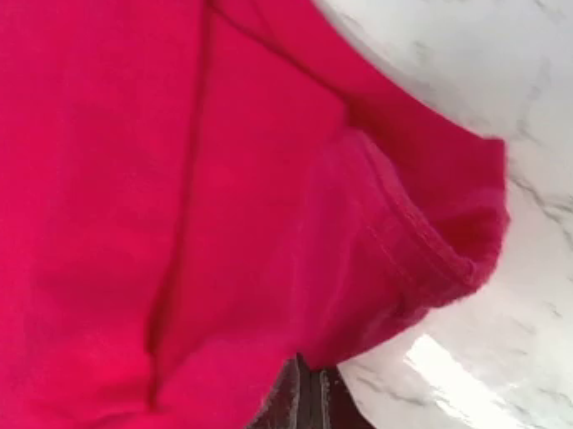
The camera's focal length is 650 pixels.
Depth check: is the surface at x=372, y=153 in front of the t-shirt located at x=40, y=187 from the camera's point of view?
Answer: Yes
depth of the surface at x=194, y=305
Answer: From the viewpoint of this photo, the surface at x=194, y=305 is 228 mm away.
Which is closer to where the photo was taken from, the surface at x=82, y=25 or the surface at x=427, y=374?
Answer: Measured from the camera, the closer of the surface at x=82, y=25 and the surface at x=427, y=374 is the surface at x=427, y=374.
I'm wondering how far the surface at x=194, y=305 is from the t-shirt located at x=40, y=187.
Answer: The direct distance between the t-shirt located at x=40, y=187 and the surface at x=194, y=305 works out to 83 mm.
Not the pixel distance, the real one: how far is the surface at x=82, y=25 from the surface at x=287, y=120?
Answer: From the surface at x=82, y=25 to the surface at x=287, y=120 it is 86 mm.
How far is the surface at x=310, y=62 from me, looking through this camera?
Answer: The depth of the surface at x=310, y=62 is 206 mm.
What's the depth of the surface at x=200, y=193 in this frame?
Answer: The distance between the camera and the surface at x=200, y=193 comes out to 224 mm.
What's the range from the camera to the surface at x=287, y=120?
Answer: The range from the camera to the surface at x=287, y=120 is 209 mm.
